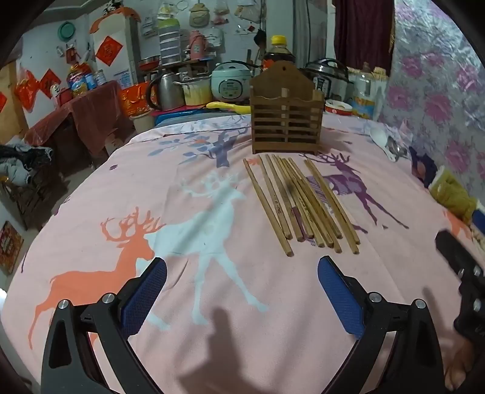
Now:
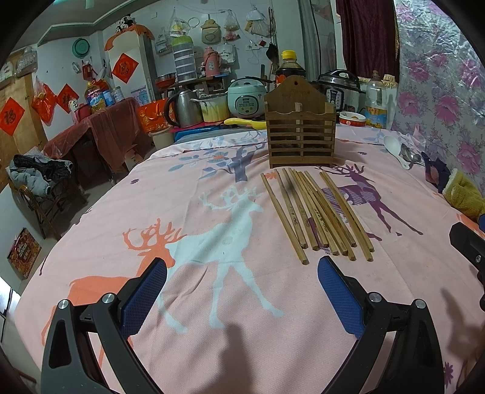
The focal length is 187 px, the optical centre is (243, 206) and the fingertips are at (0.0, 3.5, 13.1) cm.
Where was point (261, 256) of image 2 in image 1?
[244, 247]
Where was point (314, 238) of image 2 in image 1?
[298, 229]
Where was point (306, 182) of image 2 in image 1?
[290, 170]
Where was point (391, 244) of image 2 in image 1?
[377, 237]
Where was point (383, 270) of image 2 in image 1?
[369, 264]
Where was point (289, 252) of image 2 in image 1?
[273, 243]
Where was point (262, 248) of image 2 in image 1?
[244, 238]
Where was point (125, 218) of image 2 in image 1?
[103, 207]
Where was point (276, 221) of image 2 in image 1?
[259, 209]
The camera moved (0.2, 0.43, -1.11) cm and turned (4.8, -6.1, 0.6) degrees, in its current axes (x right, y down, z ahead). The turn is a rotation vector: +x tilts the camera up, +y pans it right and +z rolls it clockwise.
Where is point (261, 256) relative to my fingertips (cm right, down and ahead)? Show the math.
Match in image 1: (244, 247)
Lens distortion: small
Corrected for the turn = (244, 247) rotated by (-4.8, 6.1, -0.6) degrees = (265, 264)
Parallax in y = 264 - 256 = 8 px, too small to triangulate
Depth by eye ~ 19.7 cm
Right of the camera ~ 2.0 cm
Down from the camera ~ 5.5 cm
Offset = (right, down, depth) - fingertips = (2.0, 5.5, 19.7) - (0.0, 3.5, 13.1) = (2.0, 2.0, 6.6) cm
Between the fingers? no
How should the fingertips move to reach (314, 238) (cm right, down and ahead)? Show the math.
Match in image 1: (298, 229)
Lens distortion: small
Corrected for the turn = (298, 229) rotated by (-4.8, 6.1, -0.6) degrees = (322, 246)
Parallax in x = 322 - 314 = 8 px, too small to triangulate
Depth by eye ~ 20.3 cm
Right of the camera ~ 8.2 cm
Down from the camera ~ 3.8 cm
Offset = (right, down, depth) - fingertips = (8.2, 3.8, 20.3) - (0.0, 3.5, 13.1) = (8.2, 0.3, 7.2) cm
Between the fingers? no
